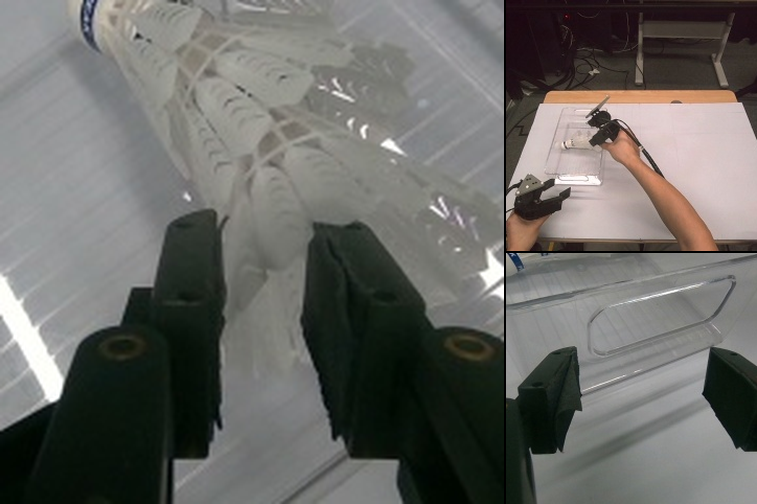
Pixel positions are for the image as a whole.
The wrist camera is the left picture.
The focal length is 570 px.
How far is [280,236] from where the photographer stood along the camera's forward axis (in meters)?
0.11

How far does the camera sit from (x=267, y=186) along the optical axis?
0.11m

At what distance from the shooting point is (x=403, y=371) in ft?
0.27

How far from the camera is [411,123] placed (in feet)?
0.58

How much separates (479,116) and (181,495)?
0.14 m

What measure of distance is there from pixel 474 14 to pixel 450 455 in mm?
163

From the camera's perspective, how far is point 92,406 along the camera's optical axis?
0.204ft

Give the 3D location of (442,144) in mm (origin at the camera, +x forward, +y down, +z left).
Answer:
(174, -32, -57)

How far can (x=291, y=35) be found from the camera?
130mm

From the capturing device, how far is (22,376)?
168 millimetres

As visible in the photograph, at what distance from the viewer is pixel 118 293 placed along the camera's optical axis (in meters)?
0.17

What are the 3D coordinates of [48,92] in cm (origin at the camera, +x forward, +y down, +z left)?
(19.1, -5.5, 7.0)

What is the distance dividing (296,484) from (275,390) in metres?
0.03

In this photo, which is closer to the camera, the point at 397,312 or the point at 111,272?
the point at 397,312

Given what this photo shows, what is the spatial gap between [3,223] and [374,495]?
138 mm

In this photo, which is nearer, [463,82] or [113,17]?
[113,17]

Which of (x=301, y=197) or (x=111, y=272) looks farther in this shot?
(x=111, y=272)

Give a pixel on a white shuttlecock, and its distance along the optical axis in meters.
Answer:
[280,129], 0.111 meters
